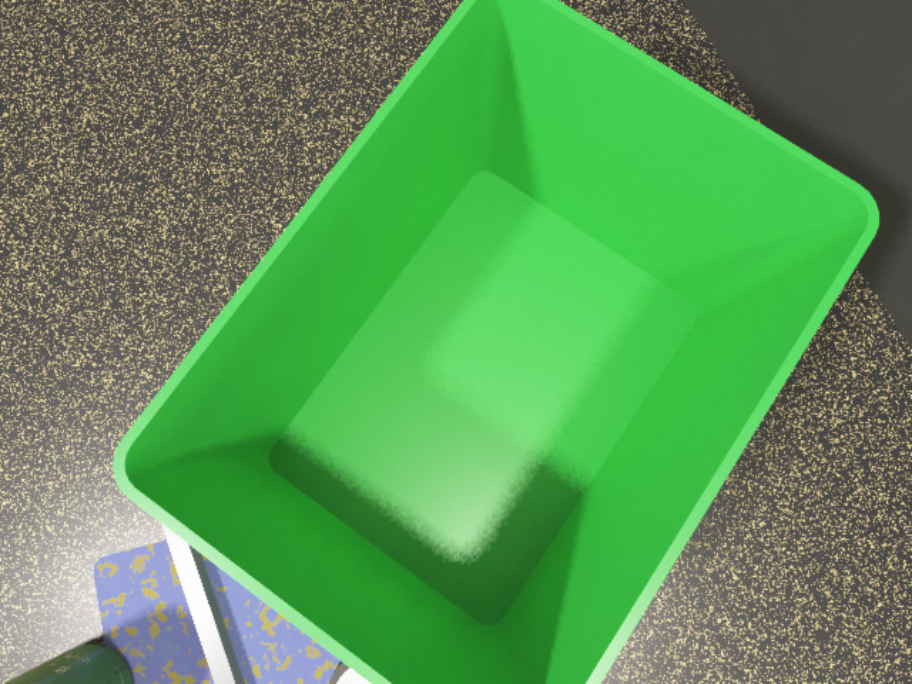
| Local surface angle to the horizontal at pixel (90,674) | 90° |
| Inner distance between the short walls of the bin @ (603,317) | 294 millimeters |
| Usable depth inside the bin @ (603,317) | 213 millimeters |
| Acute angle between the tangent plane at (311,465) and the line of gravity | 90° |
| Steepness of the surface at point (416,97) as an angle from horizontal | 90° |
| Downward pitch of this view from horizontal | 80° |
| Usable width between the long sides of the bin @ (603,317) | 214 millimeters |
